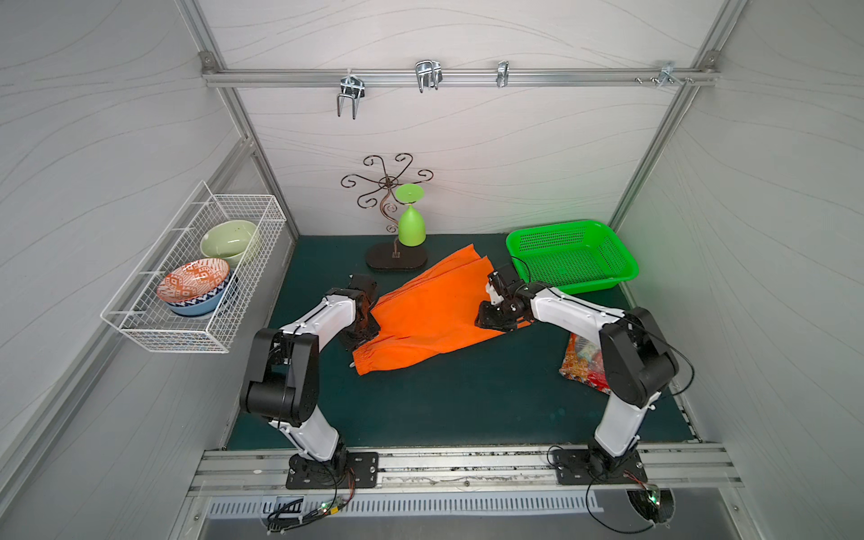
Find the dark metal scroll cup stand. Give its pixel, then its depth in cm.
(396, 256), 115.0 cm
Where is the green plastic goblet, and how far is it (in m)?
(412, 231), 0.940 m
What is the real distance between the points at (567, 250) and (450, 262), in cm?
43.0
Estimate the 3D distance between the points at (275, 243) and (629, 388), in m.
0.767
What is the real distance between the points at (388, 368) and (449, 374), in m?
0.170
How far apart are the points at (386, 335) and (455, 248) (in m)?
0.399
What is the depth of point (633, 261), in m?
1.062
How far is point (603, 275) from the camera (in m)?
1.114
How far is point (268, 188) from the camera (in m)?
1.061
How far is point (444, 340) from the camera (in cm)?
93.3
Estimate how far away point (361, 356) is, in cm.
88.9
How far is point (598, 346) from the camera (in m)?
0.518
